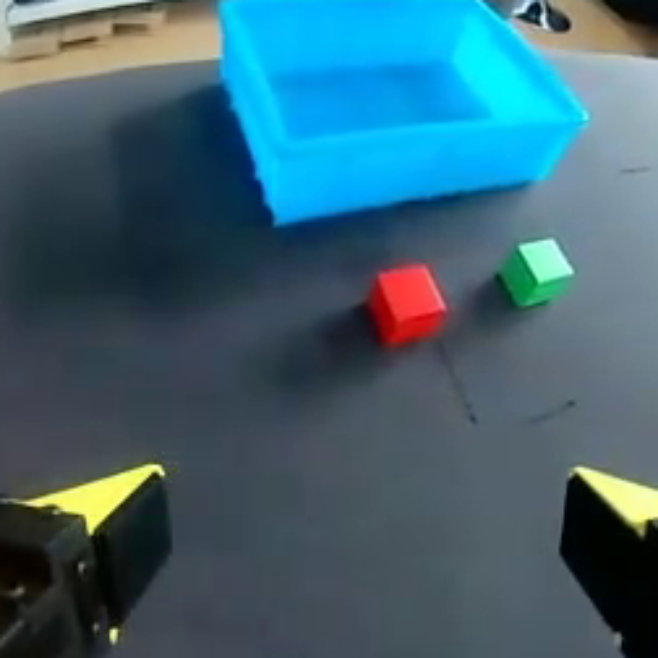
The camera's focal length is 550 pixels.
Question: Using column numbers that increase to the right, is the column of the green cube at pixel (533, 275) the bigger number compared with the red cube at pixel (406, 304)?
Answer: yes

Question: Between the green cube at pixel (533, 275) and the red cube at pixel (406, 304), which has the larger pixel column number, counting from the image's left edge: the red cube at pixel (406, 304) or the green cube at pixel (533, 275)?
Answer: the green cube

